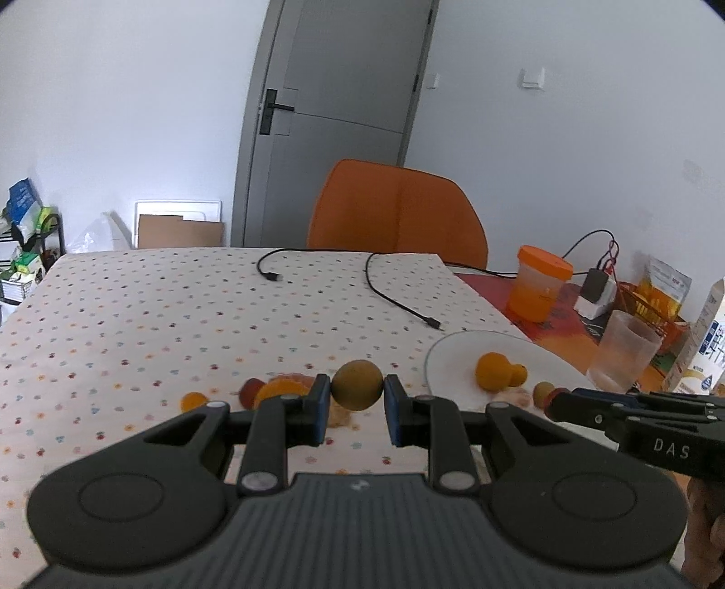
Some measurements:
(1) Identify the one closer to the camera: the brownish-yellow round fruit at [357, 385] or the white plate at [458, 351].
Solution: Between the brownish-yellow round fruit at [357, 385] and the white plate at [458, 351], the one closer to the camera is the brownish-yellow round fruit.
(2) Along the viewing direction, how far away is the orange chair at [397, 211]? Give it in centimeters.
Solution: In this image, the depth of the orange chair at [397, 211] is roughly 84.8cm.
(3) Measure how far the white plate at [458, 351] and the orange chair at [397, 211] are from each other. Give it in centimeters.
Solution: Measured in 3D, the distance from the white plate at [458, 351] to the orange chair at [397, 211] is 58.5cm.
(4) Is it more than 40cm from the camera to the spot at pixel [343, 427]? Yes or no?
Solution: no
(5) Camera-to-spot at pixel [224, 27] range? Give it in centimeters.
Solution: From the viewpoint of this photo, the spot at pixel [224, 27] is 112.8cm away.
